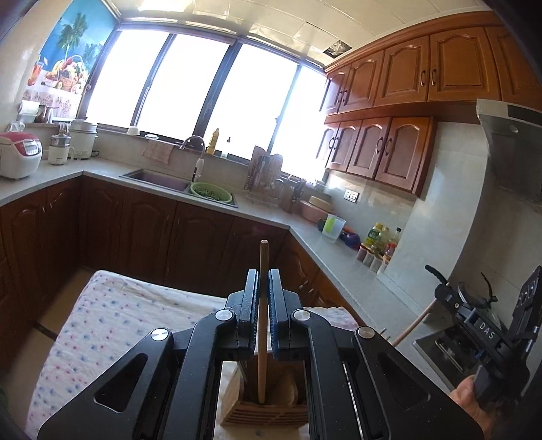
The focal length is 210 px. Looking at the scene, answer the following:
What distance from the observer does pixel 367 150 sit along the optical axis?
1.151m

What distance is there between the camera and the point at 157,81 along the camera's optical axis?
145.4 cm

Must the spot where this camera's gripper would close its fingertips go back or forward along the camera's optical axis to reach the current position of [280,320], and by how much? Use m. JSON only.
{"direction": "back", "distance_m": 0.057}

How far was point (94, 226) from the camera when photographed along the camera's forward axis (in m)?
1.072

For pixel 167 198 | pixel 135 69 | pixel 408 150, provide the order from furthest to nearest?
pixel 135 69 → pixel 167 198 → pixel 408 150

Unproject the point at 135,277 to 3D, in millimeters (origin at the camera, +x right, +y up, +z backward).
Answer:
(-883, -386, -1250)

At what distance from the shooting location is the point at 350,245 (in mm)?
1334

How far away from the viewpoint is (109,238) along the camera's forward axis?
1124mm

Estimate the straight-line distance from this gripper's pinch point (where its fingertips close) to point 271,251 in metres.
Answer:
1.260

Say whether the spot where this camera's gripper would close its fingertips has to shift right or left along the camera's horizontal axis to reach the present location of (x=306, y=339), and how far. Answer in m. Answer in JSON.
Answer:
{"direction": "right", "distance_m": 0.017}

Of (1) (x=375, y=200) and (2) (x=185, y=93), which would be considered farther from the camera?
(2) (x=185, y=93)

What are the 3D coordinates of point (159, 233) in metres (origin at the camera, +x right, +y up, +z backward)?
(-0.627, -0.071, -1.194)

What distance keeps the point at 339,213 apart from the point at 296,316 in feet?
5.942

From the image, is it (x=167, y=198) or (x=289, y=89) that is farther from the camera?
(x=289, y=89)

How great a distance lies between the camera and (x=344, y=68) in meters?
1.330

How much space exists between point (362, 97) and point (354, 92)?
14.2 cm

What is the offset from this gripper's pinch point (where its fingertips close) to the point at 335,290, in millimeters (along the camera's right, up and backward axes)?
(301, -241, -646)

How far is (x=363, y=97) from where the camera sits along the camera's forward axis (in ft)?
3.522

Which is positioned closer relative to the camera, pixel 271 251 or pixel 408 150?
pixel 408 150

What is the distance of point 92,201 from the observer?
1020mm

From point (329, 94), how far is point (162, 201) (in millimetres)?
1614

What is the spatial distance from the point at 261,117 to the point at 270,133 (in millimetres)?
174

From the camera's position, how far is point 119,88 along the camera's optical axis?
1359mm

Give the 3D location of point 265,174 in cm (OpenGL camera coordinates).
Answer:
(3.8, 36.3, -156.4)

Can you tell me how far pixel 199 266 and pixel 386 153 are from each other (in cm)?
135.3

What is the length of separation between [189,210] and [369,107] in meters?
1.271

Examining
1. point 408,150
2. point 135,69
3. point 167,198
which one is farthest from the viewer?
point 135,69
